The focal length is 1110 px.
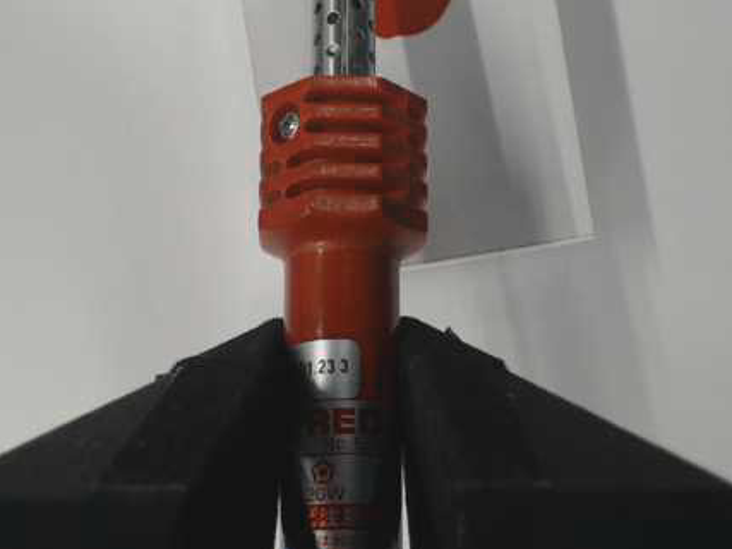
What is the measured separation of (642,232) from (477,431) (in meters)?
0.12

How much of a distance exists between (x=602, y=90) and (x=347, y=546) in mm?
107

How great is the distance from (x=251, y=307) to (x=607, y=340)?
67mm

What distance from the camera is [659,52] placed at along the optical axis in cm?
21.0

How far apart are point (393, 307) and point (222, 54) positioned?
84 millimetres

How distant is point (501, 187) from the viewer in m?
0.19

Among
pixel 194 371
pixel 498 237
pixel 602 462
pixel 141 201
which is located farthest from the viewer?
pixel 141 201

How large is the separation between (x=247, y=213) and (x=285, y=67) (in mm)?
32

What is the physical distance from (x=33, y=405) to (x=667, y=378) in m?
0.12

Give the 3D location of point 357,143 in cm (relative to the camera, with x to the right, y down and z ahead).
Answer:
(-0.1, -1.8, 15.4)

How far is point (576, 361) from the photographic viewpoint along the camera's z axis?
0.681 ft

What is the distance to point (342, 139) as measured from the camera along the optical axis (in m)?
0.15

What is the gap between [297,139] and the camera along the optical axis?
0.15 metres

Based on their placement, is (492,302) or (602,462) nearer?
(602,462)

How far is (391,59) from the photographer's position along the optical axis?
190 mm

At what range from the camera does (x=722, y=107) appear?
20.8 centimetres

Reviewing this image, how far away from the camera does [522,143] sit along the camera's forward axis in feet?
0.63

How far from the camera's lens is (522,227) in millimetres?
190

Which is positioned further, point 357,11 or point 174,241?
point 174,241

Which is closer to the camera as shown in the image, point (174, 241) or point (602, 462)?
point (602, 462)

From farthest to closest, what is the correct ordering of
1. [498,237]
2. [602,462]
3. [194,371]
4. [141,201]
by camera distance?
[141,201] → [498,237] → [194,371] → [602,462]

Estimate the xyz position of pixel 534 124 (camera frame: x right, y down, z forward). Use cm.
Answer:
(2.9, -2.6, 19.2)

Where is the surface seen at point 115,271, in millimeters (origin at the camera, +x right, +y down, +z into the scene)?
(-48, -1, 215)
